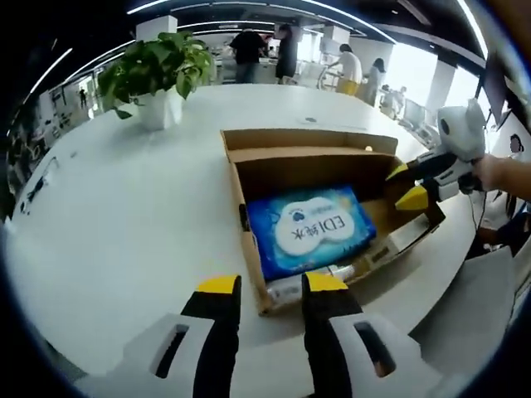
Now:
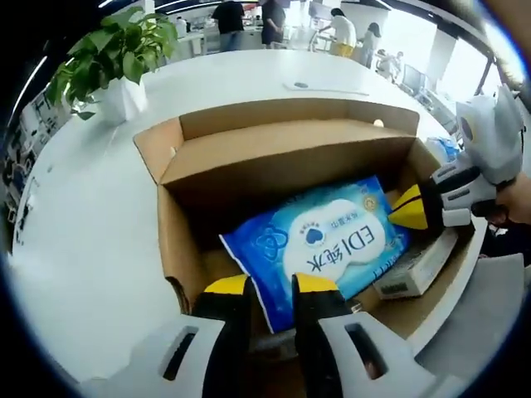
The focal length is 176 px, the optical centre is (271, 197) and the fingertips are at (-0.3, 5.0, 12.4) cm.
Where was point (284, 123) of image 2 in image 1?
[298, 146]
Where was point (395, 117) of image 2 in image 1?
[380, 143]
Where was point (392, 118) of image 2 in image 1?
[378, 144]
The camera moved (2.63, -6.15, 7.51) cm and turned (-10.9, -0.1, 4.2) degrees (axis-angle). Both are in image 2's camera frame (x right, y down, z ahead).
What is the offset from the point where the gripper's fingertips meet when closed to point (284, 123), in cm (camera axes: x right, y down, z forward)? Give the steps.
In image 1: (298, 146)
Lens distortion: too large to triangulate
Depth by eye ~ 25.2 cm
Right of the camera ~ 2.0 cm
Down from the camera ~ -11.4 cm
Offset = (right, down, depth) - fingertips = (2.0, -11.4, 25.2) - (-0.3, 5.0, 12.4) = (2.3, -16.4, 12.8) cm
Between the fingers? no
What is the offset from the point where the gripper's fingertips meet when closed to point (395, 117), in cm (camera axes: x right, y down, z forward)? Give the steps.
In image 1: (380, 143)
Lens distortion: too large to triangulate
Depth by eye ~ 19.6 cm
Right of the camera ~ 18.7 cm
Down from the camera ~ -12.2 cm
Offset = (right, down, depth) - fingertips = (18.7, -12.2, 19.6) - (-0.3, 5.0, 12.4) = (19.0, -17.2, 7.2) cm
Between the fingers? no
